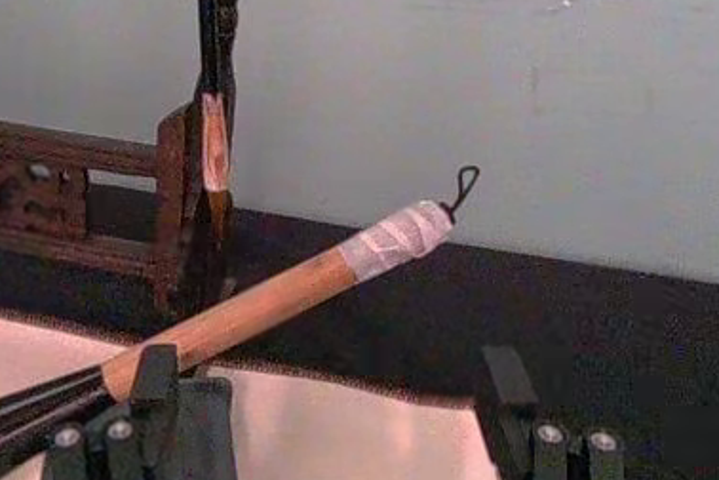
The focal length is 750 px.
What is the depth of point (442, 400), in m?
0.328
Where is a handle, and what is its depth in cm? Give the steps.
Pixel: (409, 235)
Opposite edges: (105, 381), (449, 214)
Size in pixels = √((449 - 105)² + (381 - 214)²) = 382 px
True size ≈ 11.4 cm
Depth = focal length × true size / size in pixels = 750 × 11.4 / 382 = 22.4 cm
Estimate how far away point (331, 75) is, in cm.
44.5
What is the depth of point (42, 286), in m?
0.374
